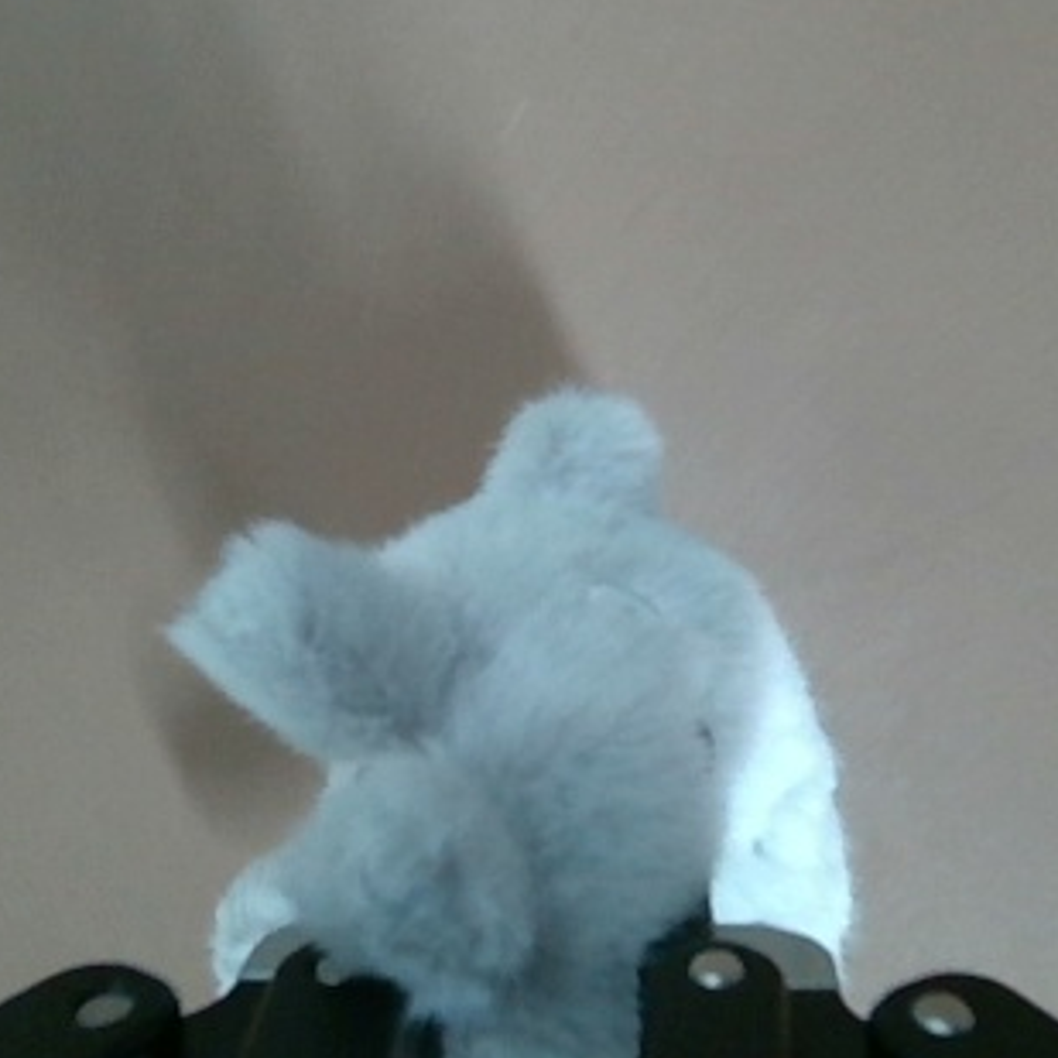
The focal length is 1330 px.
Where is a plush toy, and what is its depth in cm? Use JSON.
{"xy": [515, 731], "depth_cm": 12.9}
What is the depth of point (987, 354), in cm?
24.5
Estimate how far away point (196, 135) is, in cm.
21.2
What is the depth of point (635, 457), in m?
0.166
